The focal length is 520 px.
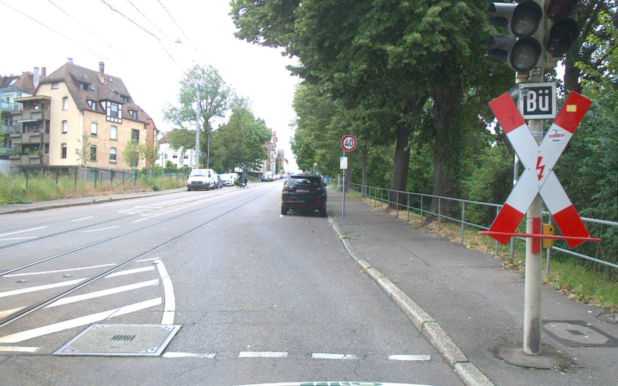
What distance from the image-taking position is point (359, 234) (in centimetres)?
1375

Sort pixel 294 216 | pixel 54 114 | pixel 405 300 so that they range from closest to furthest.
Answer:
pixel 405 300 < pixel 294 216 < pixel 54 114

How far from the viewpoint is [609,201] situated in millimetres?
8985

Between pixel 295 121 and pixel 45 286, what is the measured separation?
37802mm

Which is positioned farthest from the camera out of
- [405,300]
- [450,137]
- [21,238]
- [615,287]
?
[450,137]

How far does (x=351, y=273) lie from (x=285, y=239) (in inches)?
174

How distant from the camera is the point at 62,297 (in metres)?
6.37

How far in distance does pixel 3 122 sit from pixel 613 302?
33.2 metres

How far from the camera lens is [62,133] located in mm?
69644

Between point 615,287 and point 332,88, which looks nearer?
point 615,287

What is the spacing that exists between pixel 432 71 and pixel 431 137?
6.12 ft

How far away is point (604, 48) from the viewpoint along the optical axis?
7225 mm

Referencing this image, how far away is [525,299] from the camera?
611 cm

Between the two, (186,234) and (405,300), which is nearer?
(405,300)

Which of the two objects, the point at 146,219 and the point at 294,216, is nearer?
the point at 146,219

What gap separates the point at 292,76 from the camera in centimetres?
1362

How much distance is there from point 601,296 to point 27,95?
8449 centimetres

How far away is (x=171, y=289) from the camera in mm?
6873

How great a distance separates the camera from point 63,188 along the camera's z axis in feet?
87.5

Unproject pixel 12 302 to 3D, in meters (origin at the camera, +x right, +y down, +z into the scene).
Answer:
(-3.48, 1.24, 6.00)

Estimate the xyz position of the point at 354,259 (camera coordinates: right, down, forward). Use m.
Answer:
(0.76, 1.24, 9.68)

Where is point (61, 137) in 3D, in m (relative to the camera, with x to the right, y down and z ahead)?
(-33.90, -6.71, 69.82)

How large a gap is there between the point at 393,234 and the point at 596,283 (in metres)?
6.75
